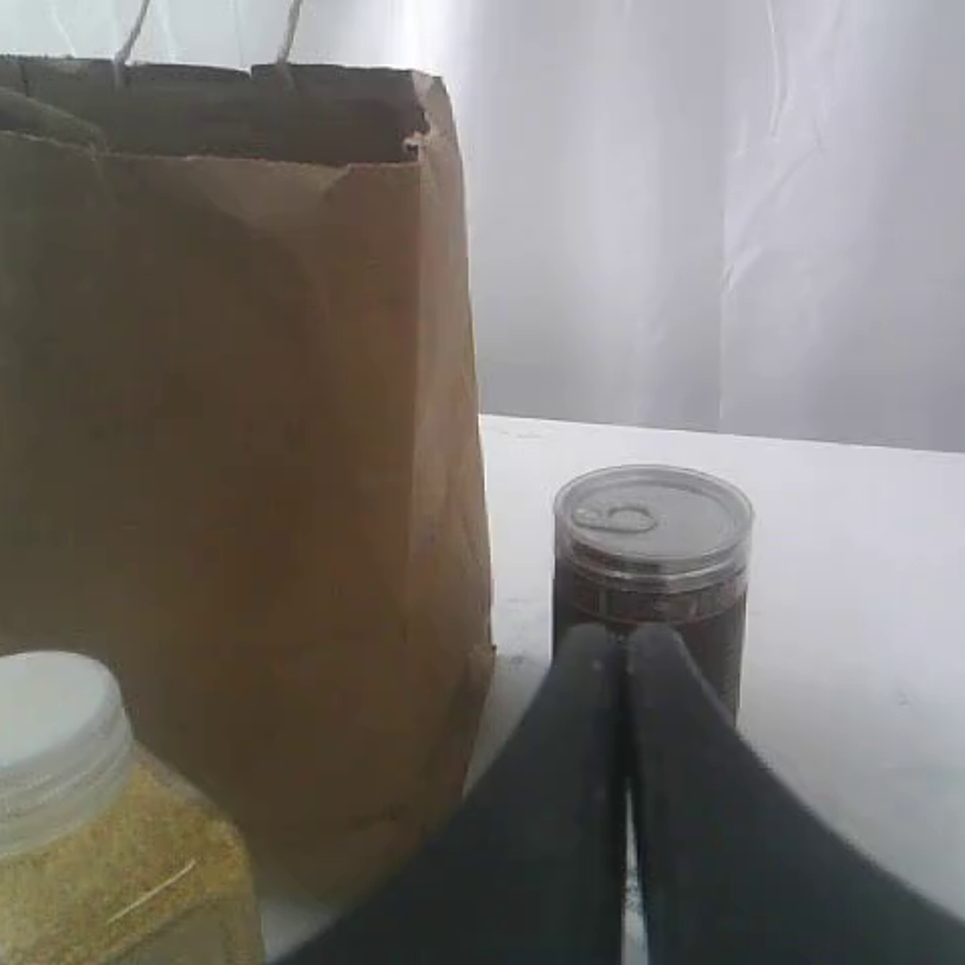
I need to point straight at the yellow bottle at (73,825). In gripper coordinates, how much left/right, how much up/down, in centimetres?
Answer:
Shift 10.4 cm left and 6.4 cm down.
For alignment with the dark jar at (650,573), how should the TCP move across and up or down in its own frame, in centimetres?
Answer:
Shift 1.7 cm right and 8.9 cm down.
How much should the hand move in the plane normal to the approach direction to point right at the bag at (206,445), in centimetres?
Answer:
Move 10.5 cm left and 2.0 cm down.
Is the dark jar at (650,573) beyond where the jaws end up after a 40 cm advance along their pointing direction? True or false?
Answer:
false
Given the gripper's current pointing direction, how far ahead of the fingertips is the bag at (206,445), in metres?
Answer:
0.148 m or so.
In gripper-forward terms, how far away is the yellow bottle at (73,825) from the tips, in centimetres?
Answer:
5.6 cm along the approach axis.
